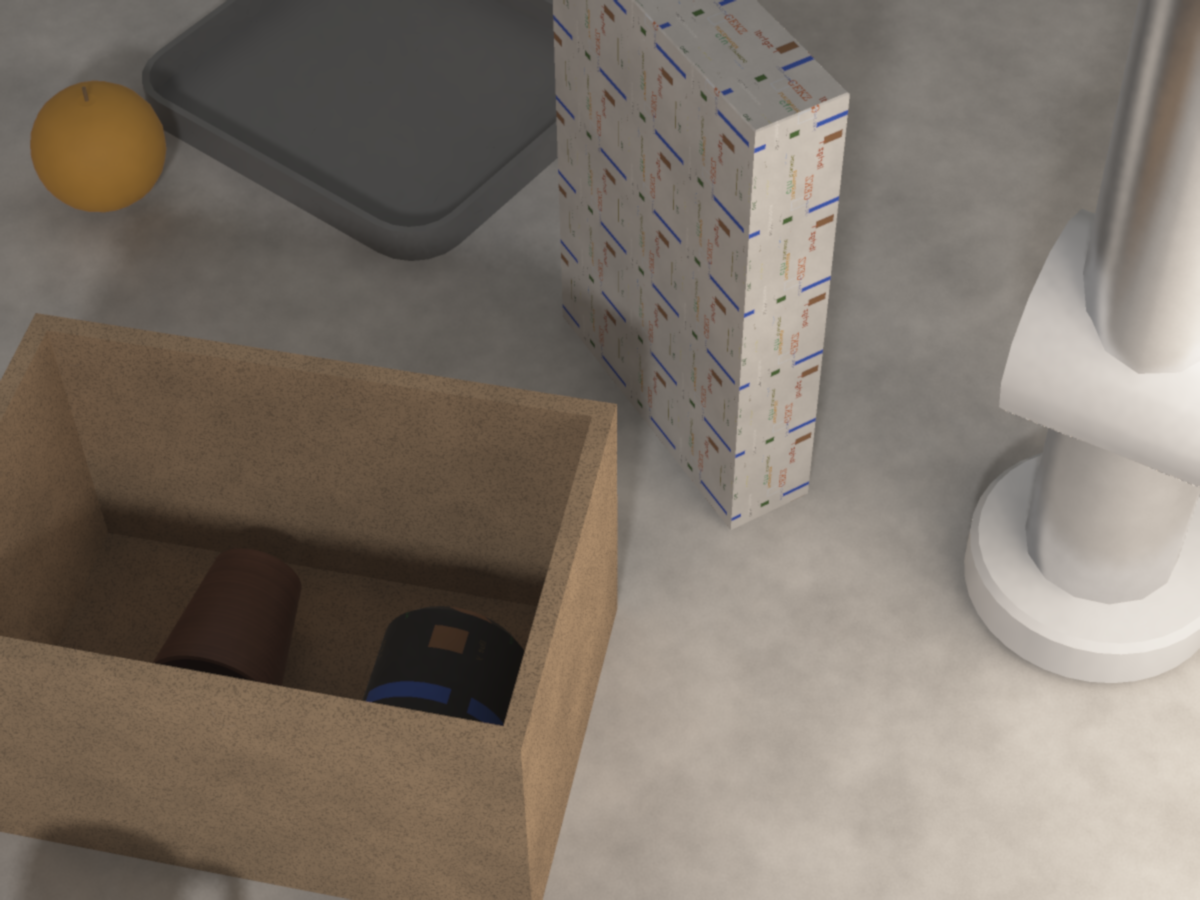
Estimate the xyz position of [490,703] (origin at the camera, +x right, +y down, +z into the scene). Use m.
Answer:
(-0.054, 0.125, 1.066)

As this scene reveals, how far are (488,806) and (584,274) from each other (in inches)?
15.38

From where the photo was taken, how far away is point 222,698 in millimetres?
949

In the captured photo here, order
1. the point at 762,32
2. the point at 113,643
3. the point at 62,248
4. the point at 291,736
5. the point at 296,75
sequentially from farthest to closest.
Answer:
the point at 296,75
the point at 62,248
the point at 113,643
the point at 762,32
the point at 291,736

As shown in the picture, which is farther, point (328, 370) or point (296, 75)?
point (296, 75)

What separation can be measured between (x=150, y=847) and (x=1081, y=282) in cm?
53.0

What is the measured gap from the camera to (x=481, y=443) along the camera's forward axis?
108.3 cm

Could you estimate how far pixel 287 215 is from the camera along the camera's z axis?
1.38 metres

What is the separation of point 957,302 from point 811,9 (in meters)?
0.29

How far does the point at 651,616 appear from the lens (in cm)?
118.0

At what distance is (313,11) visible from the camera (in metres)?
1.51

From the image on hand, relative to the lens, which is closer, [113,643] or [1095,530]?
[1095,530]

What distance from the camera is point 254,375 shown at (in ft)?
3.54

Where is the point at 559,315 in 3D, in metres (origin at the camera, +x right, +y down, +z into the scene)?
(-0.025, -0.082, 1.324)

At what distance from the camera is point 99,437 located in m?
1.15

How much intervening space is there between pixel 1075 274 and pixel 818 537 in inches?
10.17

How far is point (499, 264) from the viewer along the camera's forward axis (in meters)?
1.35
